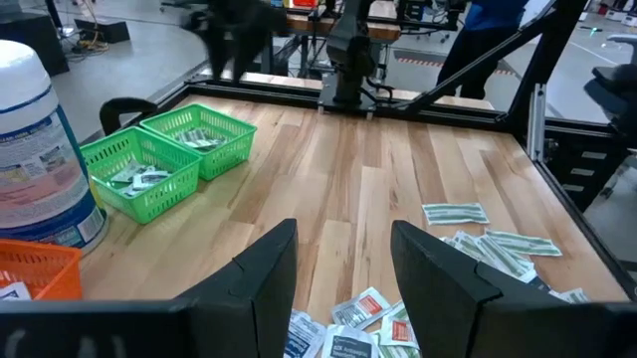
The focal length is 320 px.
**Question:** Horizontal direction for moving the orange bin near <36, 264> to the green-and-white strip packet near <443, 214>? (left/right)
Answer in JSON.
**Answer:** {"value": "right"}

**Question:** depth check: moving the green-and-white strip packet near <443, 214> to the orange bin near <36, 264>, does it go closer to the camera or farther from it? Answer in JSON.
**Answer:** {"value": "closer"}

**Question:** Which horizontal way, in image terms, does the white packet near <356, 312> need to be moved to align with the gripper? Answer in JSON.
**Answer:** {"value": "left"}

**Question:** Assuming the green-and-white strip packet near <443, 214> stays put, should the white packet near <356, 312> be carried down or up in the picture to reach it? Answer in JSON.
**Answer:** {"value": "up"}

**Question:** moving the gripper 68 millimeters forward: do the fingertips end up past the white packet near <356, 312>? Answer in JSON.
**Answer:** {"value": false}

